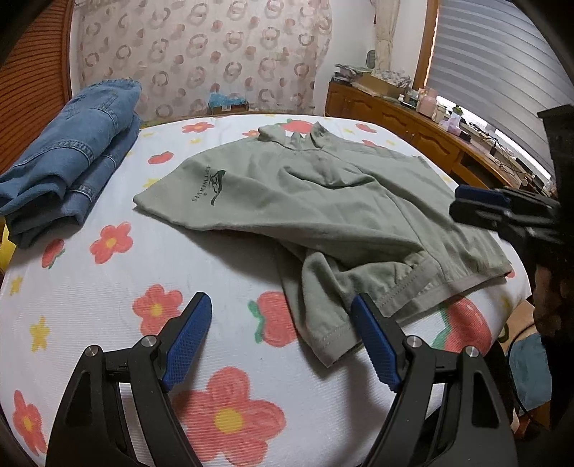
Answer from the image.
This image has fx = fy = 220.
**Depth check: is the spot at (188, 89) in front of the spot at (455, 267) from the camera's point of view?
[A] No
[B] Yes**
[A] No

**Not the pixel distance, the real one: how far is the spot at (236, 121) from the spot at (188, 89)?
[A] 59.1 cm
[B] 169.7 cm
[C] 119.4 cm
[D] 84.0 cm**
[B] 169.7 cm

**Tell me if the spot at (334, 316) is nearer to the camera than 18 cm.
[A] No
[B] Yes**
[B] Yes

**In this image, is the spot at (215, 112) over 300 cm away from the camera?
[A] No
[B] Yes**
[A] No

